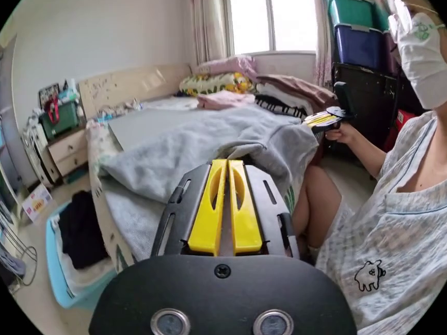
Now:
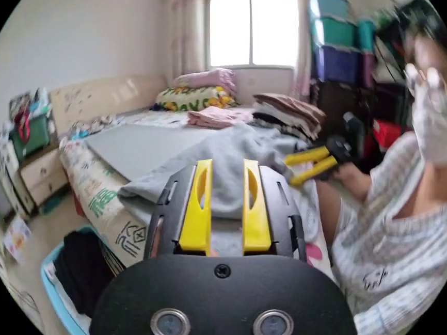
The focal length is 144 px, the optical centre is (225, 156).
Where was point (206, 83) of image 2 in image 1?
[224, 70]
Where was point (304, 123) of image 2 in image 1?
[307, 104]
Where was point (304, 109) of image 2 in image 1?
[308, 89]
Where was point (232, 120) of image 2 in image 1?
[236, 102]
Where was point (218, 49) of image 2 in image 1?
[239, 37]
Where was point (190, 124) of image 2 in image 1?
[199, 107]
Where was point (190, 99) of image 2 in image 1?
[209, 86]
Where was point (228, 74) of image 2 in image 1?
[248, 61]
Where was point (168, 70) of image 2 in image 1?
[192, 59]
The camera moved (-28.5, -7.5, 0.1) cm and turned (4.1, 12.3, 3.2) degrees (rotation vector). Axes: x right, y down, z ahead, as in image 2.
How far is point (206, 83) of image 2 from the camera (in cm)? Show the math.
Match in image 1: (224, 70)
Lens distortion: too large to triangulate
Depth ≈ 269.3 cm
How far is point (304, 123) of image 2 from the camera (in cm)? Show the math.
Match in image 1: (307, 104)
Lens distortion: too large to triangulate
Depth ≈ 110.9 cm
